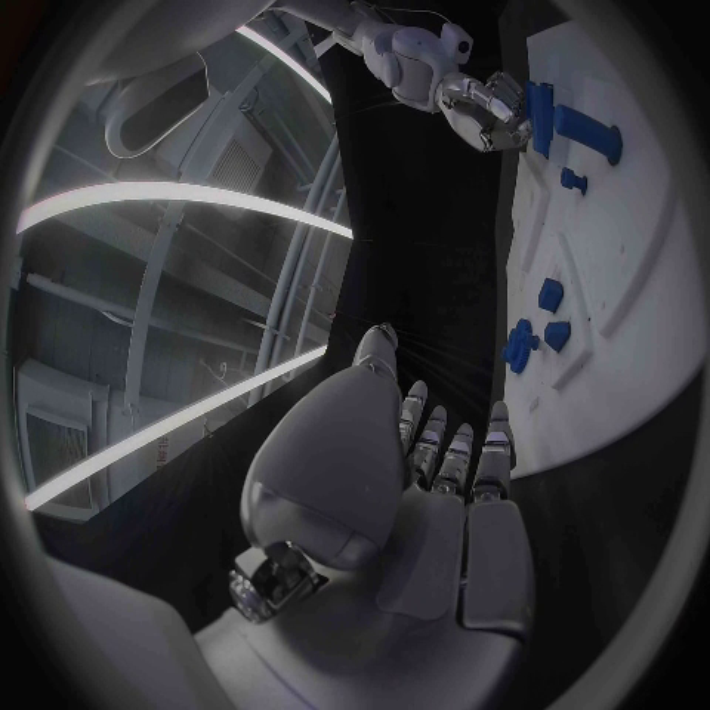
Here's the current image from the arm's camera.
1. Pixel 247,227 from pixel 212,306, distance (cm)?
84
2. Is pixel 525,290 or is pixel 234,235 the farther one from the camera?
pixel 234,235
3. Can you tell how far pixel 194,506 is from the camera (cm)?
52
4. Can you see whether pixel 244,373 or pixel 247,227 is farther from the camera?
pixel 244,373
5. Give me the depth of pixel 253,173. Report lengths in cm.
182
